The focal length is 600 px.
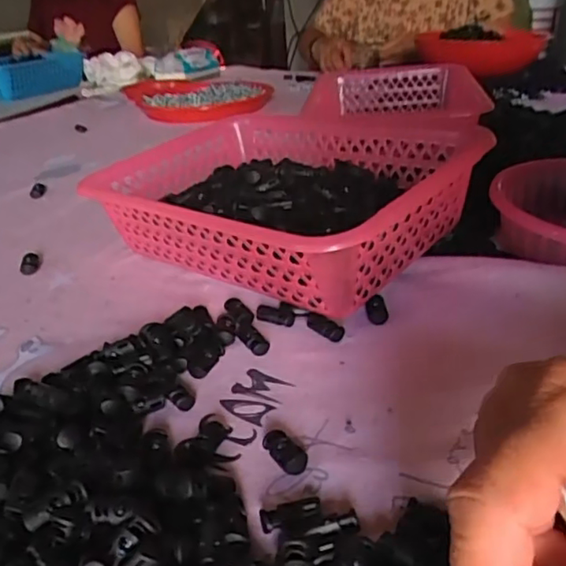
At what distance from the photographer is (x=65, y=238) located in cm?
58.3

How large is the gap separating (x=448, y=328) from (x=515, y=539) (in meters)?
0.262

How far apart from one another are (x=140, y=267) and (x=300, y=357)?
0.200 m

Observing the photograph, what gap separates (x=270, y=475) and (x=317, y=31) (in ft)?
4.231

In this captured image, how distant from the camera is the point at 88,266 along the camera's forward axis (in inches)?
20.93

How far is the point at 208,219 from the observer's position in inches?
16.17

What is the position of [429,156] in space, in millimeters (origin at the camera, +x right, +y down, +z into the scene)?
(122, -105, 501)

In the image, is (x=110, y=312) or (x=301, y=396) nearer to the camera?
(x=301, y=396)

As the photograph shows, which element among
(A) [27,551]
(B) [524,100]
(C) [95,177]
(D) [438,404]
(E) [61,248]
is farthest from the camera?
(B) [524,100]

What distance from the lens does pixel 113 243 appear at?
0.560m

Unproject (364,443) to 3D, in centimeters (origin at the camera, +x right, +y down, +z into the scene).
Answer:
(4.3, 8.4, 31.4)

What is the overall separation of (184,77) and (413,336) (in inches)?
41.62

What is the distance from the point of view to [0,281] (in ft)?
1.676

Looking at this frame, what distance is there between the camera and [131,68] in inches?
51.99

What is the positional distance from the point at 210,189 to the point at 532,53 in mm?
769

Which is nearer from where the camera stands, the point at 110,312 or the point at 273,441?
the point at 273,441

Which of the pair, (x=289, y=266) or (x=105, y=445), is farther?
(x=289, y=266)

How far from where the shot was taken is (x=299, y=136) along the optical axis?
1.840 ft

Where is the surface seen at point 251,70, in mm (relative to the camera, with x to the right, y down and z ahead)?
(-66, -448, 1268)

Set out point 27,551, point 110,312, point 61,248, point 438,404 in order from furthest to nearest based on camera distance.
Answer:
point 61,248, point 110,312, point 438,404, point 27,551

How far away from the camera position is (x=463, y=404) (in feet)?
1.103

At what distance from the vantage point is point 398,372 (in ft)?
1.208

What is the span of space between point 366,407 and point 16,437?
0.601 ft
